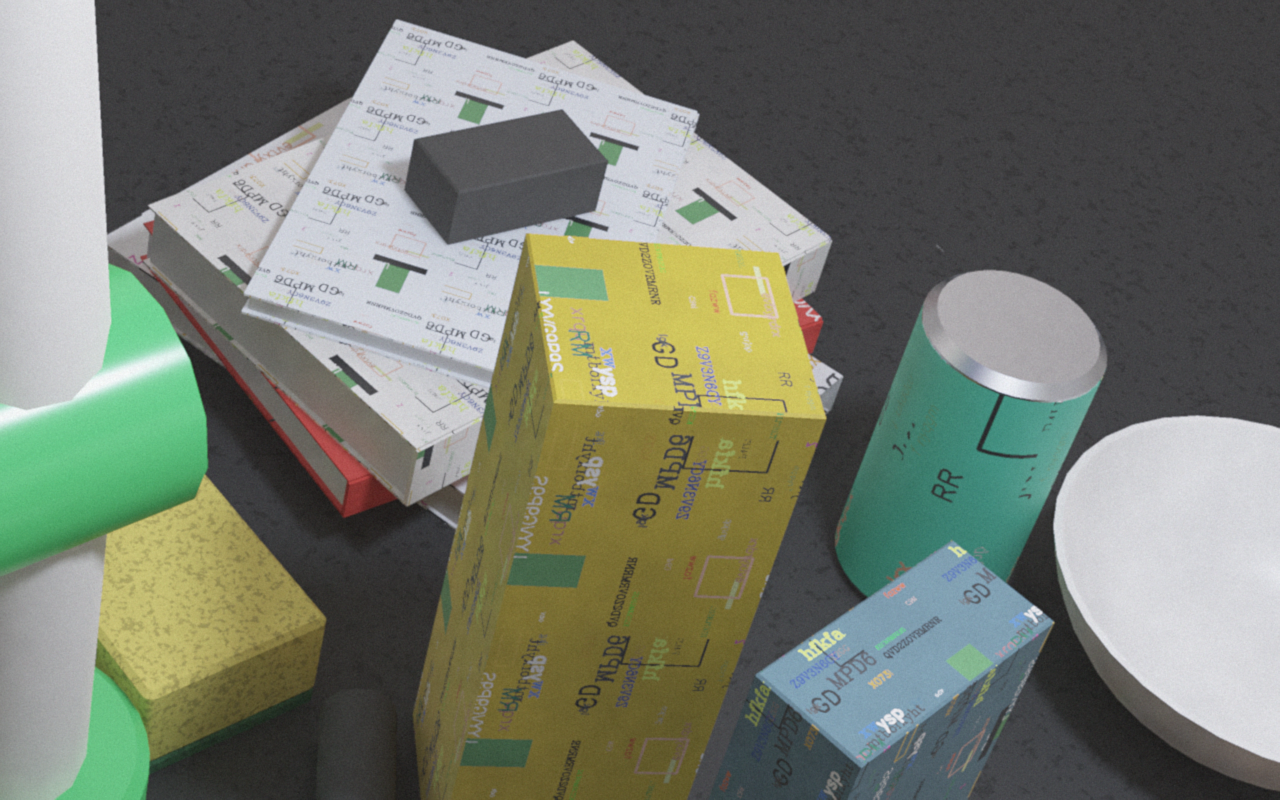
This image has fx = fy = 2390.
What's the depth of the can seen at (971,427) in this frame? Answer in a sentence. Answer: The distance from the camera to the can seen at (971,427) is 0.810 m.
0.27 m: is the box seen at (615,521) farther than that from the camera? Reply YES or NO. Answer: YES
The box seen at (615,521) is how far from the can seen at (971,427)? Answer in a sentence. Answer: Measured point to point, the can seen at (971,427) and the box seen at (615,521) are 0.206 m apart.
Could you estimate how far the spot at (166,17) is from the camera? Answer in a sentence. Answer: From the lens, the spot at (166,17) is about 1.054 m away.
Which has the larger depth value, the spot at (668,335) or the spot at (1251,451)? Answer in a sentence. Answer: Given the spot at (668,335) and the spot at (1251,451), the farther one from the lens is the spot at (1251,451).
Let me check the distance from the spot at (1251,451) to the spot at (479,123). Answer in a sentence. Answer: The estimated distance from the spot at (479,123) to the spot at (1251,451) is 0.323 m.
